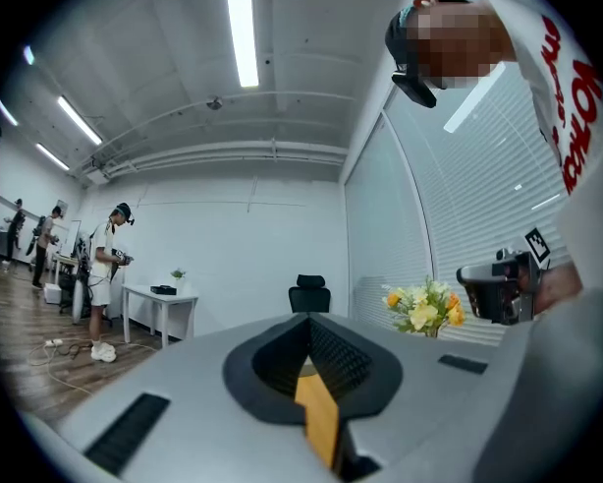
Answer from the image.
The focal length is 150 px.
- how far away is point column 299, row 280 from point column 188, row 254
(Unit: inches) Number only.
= 63.1
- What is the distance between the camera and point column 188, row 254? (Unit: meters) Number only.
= 1.805
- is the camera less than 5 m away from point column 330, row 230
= Yep.
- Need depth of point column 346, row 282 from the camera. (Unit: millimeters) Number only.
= 1594
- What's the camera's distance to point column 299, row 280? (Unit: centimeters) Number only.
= 165.8
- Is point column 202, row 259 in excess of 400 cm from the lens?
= Nope.
